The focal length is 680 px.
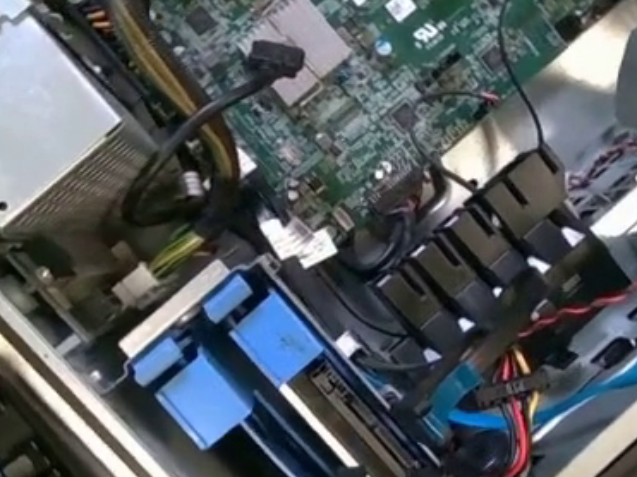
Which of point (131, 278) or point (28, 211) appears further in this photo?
point (131, 278)

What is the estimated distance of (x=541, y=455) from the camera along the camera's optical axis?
239mm

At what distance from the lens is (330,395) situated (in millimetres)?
237

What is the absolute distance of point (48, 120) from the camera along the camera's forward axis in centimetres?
21.5

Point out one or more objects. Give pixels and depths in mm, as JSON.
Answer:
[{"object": "disk", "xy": [363, 428], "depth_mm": 238}, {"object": "blue plastic drive carriers", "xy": [206, 398], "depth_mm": 228}]

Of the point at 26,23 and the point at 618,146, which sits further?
the point at 618,146

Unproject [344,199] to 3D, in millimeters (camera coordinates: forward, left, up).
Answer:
(374, -14, 21)

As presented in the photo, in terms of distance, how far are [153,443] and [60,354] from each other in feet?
0.140

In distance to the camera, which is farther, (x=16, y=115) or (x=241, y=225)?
(x=241, y=225)

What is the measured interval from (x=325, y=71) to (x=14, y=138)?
0.187 metres

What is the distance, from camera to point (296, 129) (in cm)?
37.1

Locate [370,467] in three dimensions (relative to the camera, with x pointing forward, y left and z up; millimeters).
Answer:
(236, -19, -82)

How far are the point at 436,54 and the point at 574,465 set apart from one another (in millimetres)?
238

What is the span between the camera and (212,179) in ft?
0.975

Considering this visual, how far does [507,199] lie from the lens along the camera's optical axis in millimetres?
302

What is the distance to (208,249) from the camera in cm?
30.1

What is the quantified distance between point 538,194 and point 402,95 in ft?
0.353

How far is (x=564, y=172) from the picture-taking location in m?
0.305
